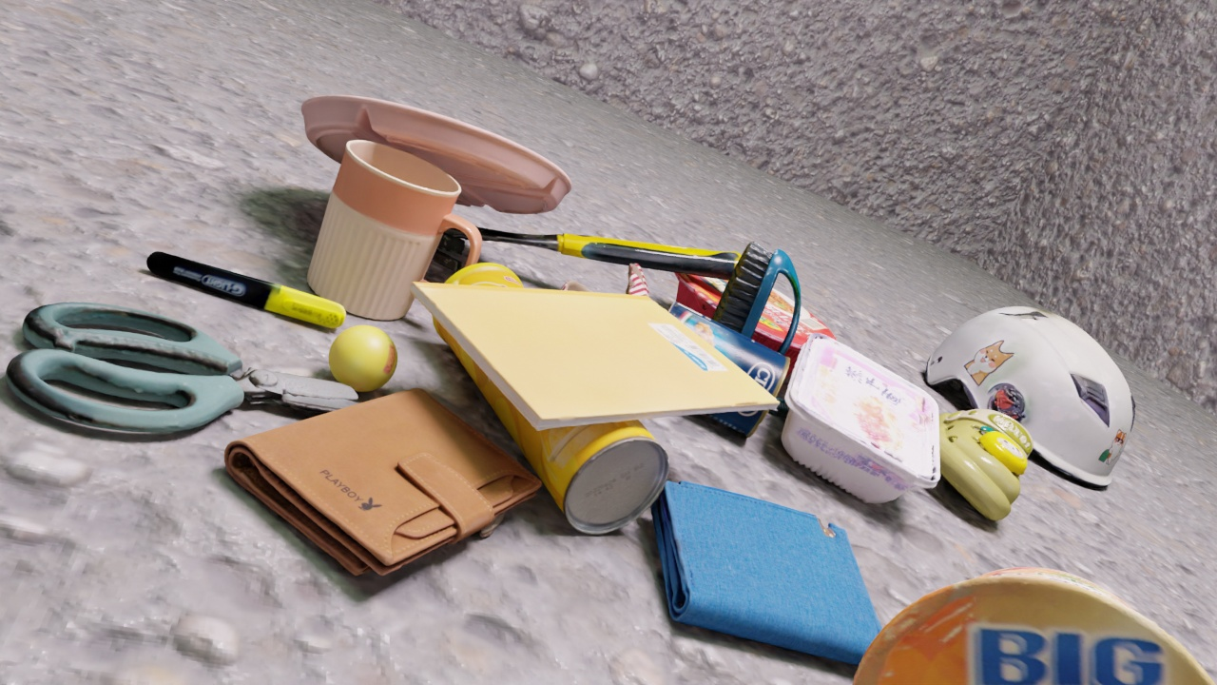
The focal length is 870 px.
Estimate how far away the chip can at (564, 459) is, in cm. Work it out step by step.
Edge pixels: (455, 272), (639, 516)
True span across the view ≈ 19.8 cm
Span in pixels = √((639 − 455)² + (516 − 272)²) = 306 px
Distance from the camera = focal length × true span ÷ span in pixels = 870 × 19.8 ÷ 306 = 56.3 cm
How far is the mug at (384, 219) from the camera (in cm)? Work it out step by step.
Edge pixels: (424, 159), (373, 320)
True span across the view ≈ 12.3 cm
Span in pixels = √((424 − 373)² + (320 − 159)²) = 169 px
Distance from the camera = focal length × true span ÷ span in pixels = 870 × 12.3 ÷ 169 = 63.3 cm
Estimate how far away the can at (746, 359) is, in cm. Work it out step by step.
Edge pixels: (669, 311), (788, 369)
True span across the view ≈ 11.1 cm
Span in pixels = √((788 − 669)² + (369 − 311)²) = 132 px
Distance from the camera = focal length × true span ÷ span in pixels = 870 × 11.1 ÷ 132 = 73.2 cm
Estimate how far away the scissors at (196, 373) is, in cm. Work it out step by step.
Edge pixels: (22, 328), (356, 402)
True span across the view ≈ 17.4 cm
Span in pixels = √((356 − 22)² + (402 − 328)²) = 342 px
Distance from the camera = focal length × true span ÷ span in pixels = 870 × 17.4 ÷ 342 = 44.3 cm
